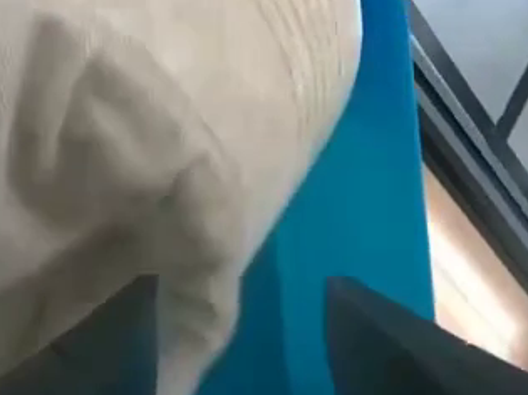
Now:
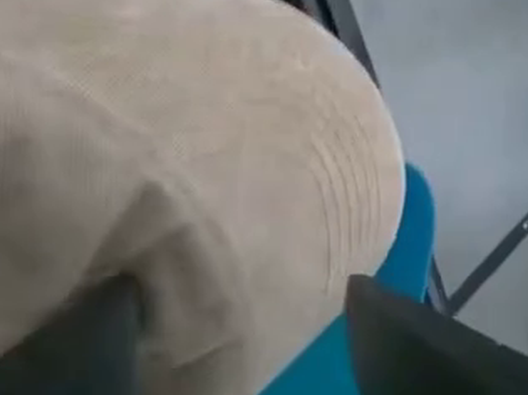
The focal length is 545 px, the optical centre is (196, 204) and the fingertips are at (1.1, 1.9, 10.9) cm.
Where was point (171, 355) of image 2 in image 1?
[147, 193]
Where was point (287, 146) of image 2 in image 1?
out of view
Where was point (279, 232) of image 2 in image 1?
[216, 45]
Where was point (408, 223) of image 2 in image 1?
[375, 18]
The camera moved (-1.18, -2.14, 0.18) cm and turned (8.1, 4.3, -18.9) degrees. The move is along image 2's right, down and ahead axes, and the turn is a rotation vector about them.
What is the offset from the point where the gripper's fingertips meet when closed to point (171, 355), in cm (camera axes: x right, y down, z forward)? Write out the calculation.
Same point in image 1: (147, 193)
Lens distortion: small
Without the rotation = (147, 193) rotated by (-8.1, -4.3, 18.9) degrees = (99, 247)
Disparity in y = 247 - 355 = -108 px
Pixels from centre = 247 - 204 = 43 px
Depth = (focal length * move down - pixels from centre * move ahead) / disparity = (545 * (-2.14) - 43 * 0.18) / (-108) = (-1166.3 - 7.74) / (-108) = -1174.04 / (-108) = 10.9 cm
Right of the camera = (x - centre x) * depth / focal length = (171 - 196) * 10.9 / 545 = -0.5 cm
Down from the camera = (y - centre y) * depth / focal length = (355 - 204) * 10.9 / 545 = 3.0 cm
Offset = (right, down, depth) - fingertips = (-0.5, 3.0, 10.9) - (1.1, 1.9, 10.9) = (-1.6, 1.1, 0.0) cm
If I closed now, would that point be between the fingertips? maybe
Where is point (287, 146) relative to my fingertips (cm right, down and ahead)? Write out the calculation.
Same point in image 1: out of view, so can't triangulate
Depth ~ 11.4 cm
Right of the camera = (x - centre x) * depth / focal length = (287 - 196) * 11.4 / 545 = 1.9 cm
Down from the camera = (y - centre y) * depth / focal length = (146 - 204) * 11.4 / 545 = -1.2 cm
Offset = (right, down, depth) - fingertips = (1.9, -1.2, 11.4) - (1.1, 1.9, 10.9) = (0.8, -3.1, 0.5) cm
If I closed now, would that point be between the fingertips? no
